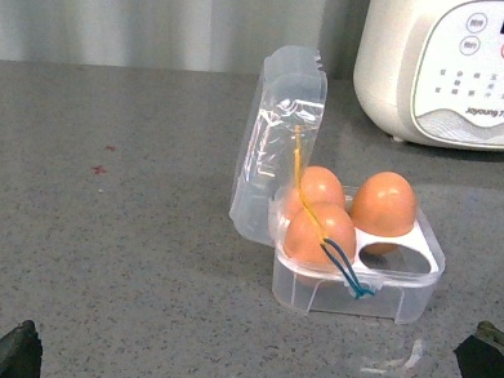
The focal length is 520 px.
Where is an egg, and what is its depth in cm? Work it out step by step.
Position in the image: (383, 205)
Endpoints: (352, 204), (416, 204)
Size in the image = 416 - 352 = 64 px
Physical size: about 4.1 cm
Distance from the camera = focal length * physical size / size in the image = 520 * 4.1 / 64 = 33.3 cm
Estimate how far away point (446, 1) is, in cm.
45.1
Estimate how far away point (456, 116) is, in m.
0.492
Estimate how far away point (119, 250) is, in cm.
36.1
